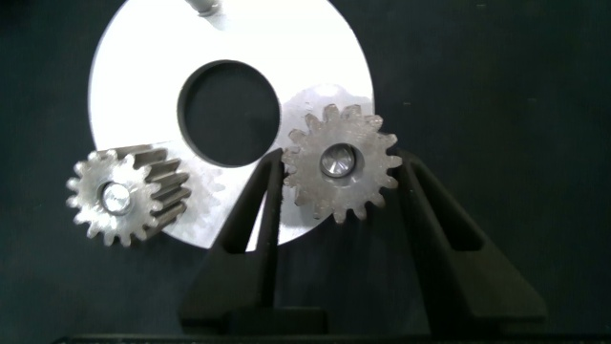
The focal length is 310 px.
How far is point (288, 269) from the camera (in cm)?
16.6
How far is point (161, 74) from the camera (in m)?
0.14
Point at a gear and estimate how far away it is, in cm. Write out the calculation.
Pixel: (340, 162)
Edge pixels: (283, 161), (397, 166)
Span in pixels = √((397 - 283)² + (166 - 161)²) = 114 px
Real span ≈ 3.9 cm
Distance from the camera = focal length · real span / span in pixels = 310 · 3.9 / 114 = 10.6 cm
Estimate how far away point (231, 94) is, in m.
0.15
